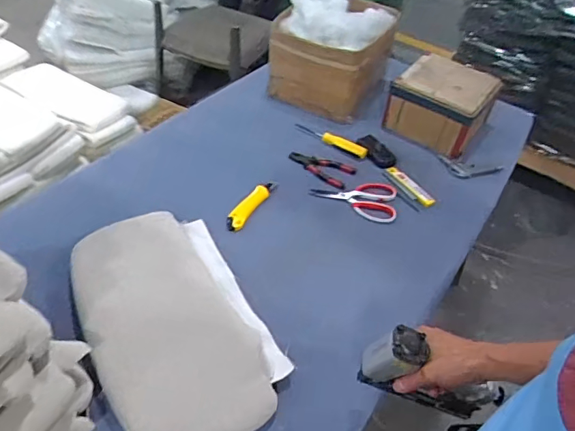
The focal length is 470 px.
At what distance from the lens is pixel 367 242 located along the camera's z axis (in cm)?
93.9

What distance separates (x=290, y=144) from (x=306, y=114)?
0.131 meters

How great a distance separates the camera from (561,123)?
2.079 m

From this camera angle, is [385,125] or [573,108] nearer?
[385,125]

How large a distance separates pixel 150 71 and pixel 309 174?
5.481ft

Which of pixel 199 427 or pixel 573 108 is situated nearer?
pixel 199 427

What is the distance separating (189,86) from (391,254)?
1.925m

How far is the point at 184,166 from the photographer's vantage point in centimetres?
118.0

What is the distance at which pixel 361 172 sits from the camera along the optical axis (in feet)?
3.539

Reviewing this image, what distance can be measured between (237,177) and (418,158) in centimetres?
43.7

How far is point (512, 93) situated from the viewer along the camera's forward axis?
206.0 cm

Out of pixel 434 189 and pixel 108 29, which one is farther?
pixel 108 29

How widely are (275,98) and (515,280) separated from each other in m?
1.200

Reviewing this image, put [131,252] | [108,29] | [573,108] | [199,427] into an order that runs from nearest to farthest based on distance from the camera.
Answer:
[199,427] → [131,252] → [573,108] → [108,29]

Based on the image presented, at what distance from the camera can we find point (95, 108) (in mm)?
1624

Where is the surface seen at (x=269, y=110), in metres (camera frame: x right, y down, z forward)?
(-0.048, -0.274, 1.233)

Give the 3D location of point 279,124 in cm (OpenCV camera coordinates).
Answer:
(-2.1, -22.9, 119.3)

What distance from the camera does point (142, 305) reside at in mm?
740

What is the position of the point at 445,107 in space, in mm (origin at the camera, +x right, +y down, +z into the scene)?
(380, -260, 1139)

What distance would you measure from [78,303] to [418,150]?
81.4 centimetres

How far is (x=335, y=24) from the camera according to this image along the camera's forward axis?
1133mm

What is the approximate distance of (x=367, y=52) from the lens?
3.586ft

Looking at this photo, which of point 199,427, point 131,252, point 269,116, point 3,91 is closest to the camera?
point 199,427
